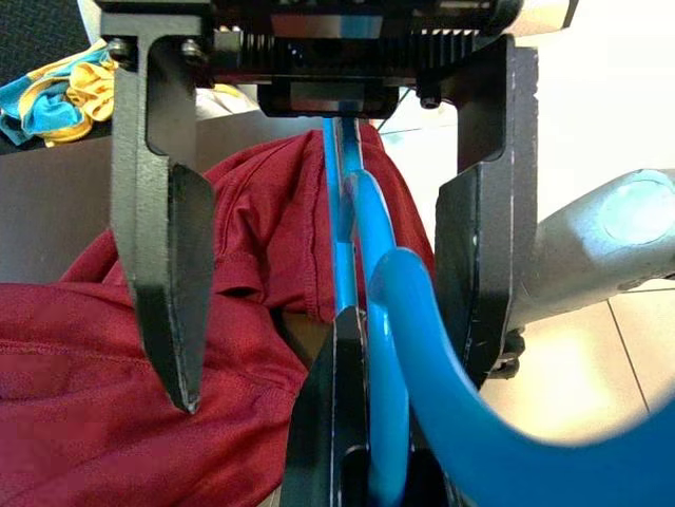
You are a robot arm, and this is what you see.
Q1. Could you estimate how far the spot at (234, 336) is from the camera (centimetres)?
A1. approximately 24.1 centimetres

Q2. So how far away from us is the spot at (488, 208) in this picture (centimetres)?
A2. approximately 8.2 centimetres

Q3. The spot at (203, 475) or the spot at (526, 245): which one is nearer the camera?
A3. the spot at (526, 245)

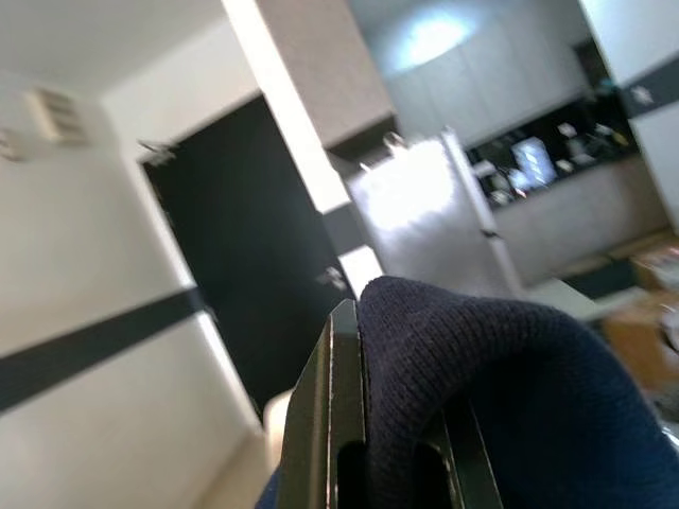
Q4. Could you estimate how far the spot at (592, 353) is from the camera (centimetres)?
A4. approximately 6.7 centimetres

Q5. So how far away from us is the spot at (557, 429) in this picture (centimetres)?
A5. approximately 7.2 centimetres

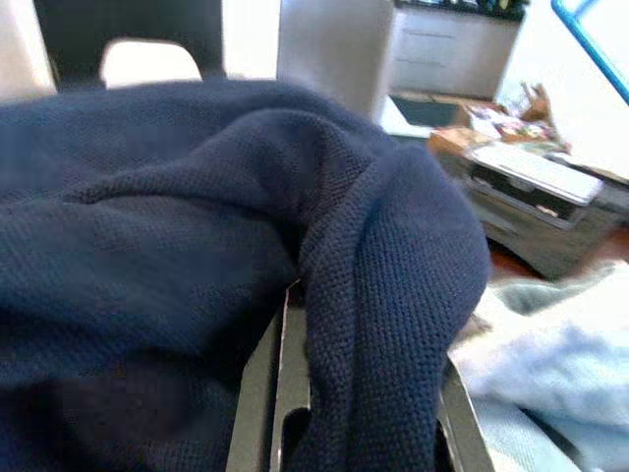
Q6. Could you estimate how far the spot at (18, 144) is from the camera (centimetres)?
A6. approximately 10.1 centimetres

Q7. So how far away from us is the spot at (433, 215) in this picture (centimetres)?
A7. approximately 7.8 centimetres

